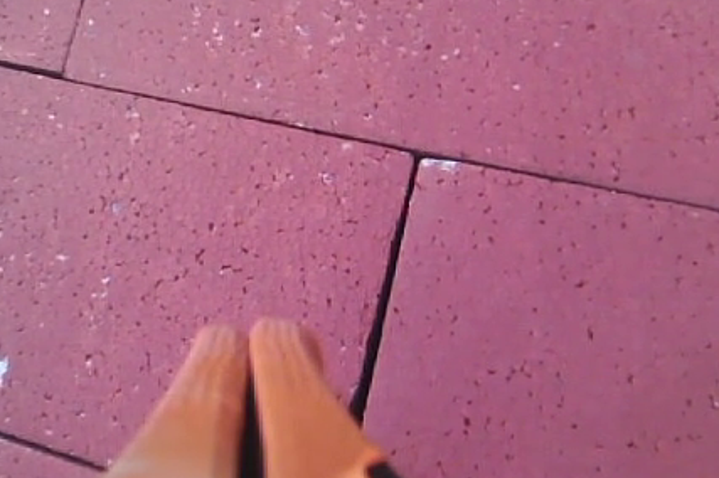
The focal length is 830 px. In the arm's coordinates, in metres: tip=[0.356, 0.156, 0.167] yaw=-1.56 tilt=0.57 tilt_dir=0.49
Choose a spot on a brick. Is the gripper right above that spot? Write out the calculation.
Brick: pixel (586, 393)
Where the gripper would land: (375, 333)
Offset right in the picture ≈ 0.058 m
Offset up in the picture ≈ -0.015 m
Picture right, in the arm's axes = (cos(yaw), sin(yaw)) = (cos(-1.56), sin(-1.56)) = (0.011, -1.000)
Picture up, in the arm's axes = (-sin(yaw), cos(yaw)) = (1.000, 0.011)
Move = offset right × picture right + offset up × picture up = 0.058 × (0.011, -1.000) + (-0.015) × (1.000, 0.011) = (-0.014, -0.058) m
Target = tip + move = (0.356, 0.156) + (-0.014, -0.058) = (0.342, 0.098) m
Distance to move = √((-0.014)² + (-0.058)²) = 0.060 m
Lined up (within 0.02 m)? 0.060 ≥ 0.02, so no
